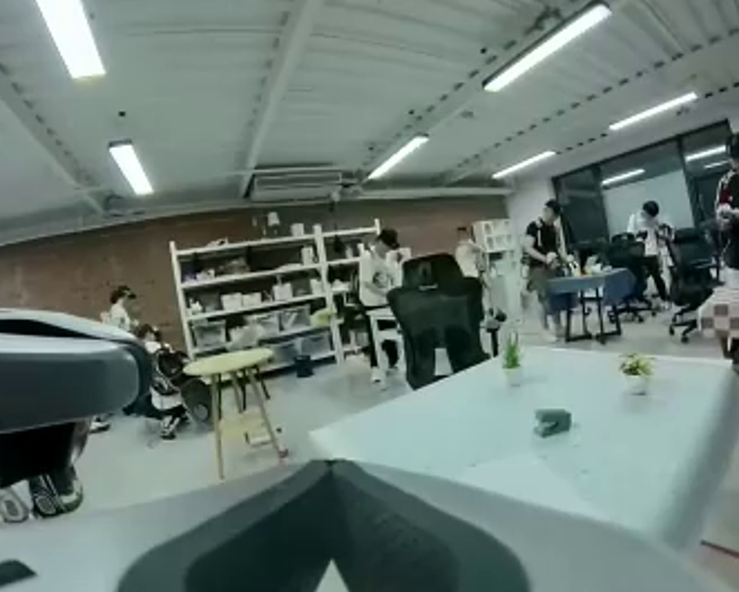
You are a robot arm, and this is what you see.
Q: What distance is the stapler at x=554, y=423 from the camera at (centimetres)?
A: 55.0 cm
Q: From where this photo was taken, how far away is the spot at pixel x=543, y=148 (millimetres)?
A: 5436 mm
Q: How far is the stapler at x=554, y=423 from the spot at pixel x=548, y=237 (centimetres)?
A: 386.6 cm
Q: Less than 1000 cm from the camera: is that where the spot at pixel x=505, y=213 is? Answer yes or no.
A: yes
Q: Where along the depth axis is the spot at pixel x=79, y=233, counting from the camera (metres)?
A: 3.878 m
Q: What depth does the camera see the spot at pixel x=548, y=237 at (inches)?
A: 150.9 in
